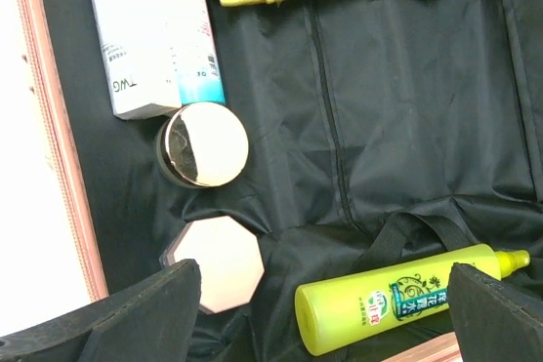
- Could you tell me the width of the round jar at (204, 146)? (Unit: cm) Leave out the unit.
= 5.6
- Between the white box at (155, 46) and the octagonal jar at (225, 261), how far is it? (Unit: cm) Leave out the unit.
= 14.5
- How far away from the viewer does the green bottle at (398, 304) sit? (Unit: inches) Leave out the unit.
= 11.8
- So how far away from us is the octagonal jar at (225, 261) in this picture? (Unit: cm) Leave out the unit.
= 29.2
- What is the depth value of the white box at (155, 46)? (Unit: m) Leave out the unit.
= 0.264
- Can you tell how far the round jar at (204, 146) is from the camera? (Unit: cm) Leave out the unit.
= 27.6
